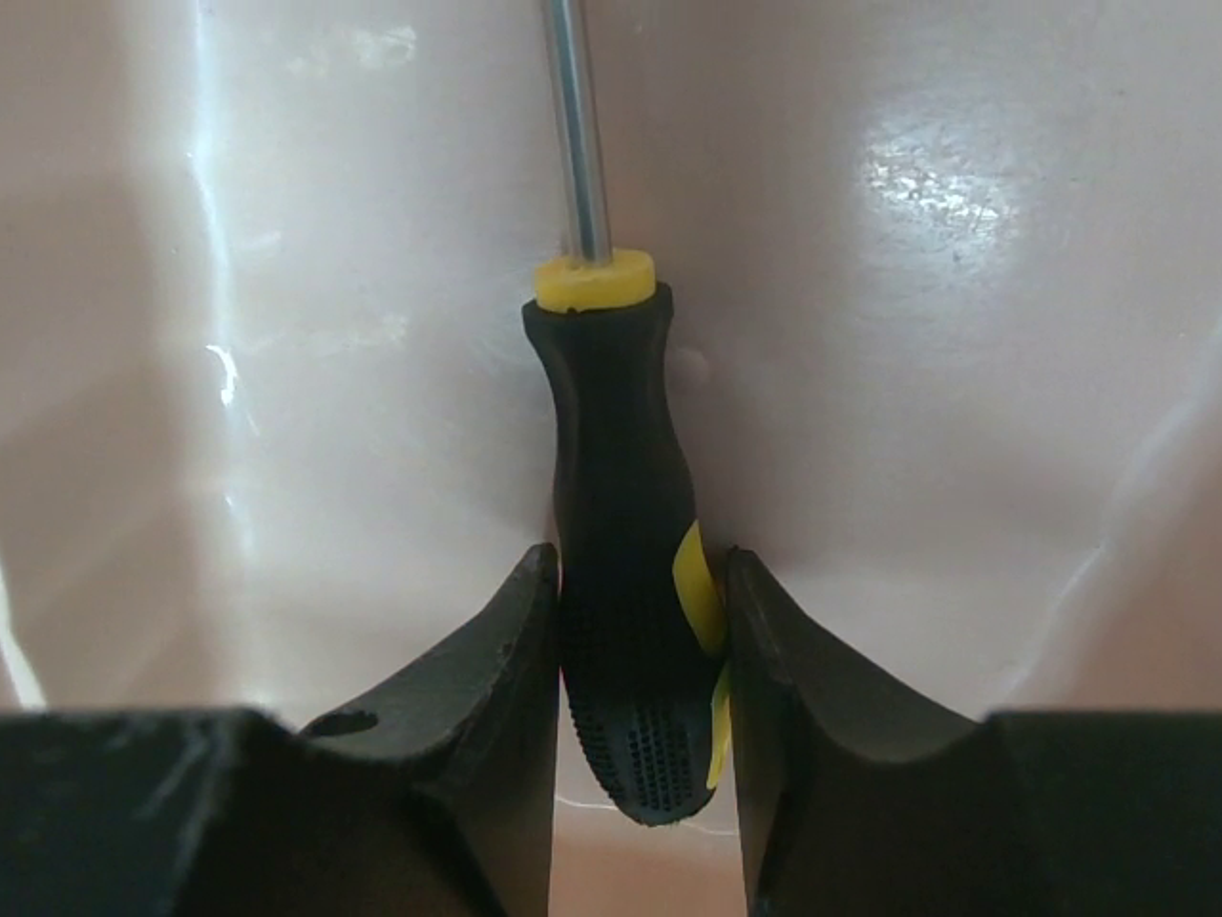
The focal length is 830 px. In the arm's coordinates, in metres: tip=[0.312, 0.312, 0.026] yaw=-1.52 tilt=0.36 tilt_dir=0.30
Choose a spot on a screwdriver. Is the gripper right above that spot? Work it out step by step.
Screwdriver: at (642, 616)
Going straight down, the gripper lands at: (650, 564)
Offset right in the image ≈ 0.000 m
Offset up in the image ≈ 0.007 m (as if seen from straight overhead; perspective puts the point's pixel below the landing spot)
Image right, in the arm's axes = (cos(yaw), sin(yaw)) = (cos(-1.52), sin(-1.52)) = (0.051, -0.999)
Image up, in the arm's axes = (-sin(yaw), cos(yaw)) = (0.999, 0.051)
Move = offset right × image right + offset up × image up = 0.000 × (0.051, -0.999) + 0.007 × (0.999, 0.051) = (0.007, 0.000) m
New position = tip + move = (0.312, 0.312) + (0.007, 0.000) = (0.319, 0.312) m
Length of the move = √(0.007² + 0.000²) = 0.007 m
Lined up (within 0.02 m)? 0.007 < 0.02, so yes
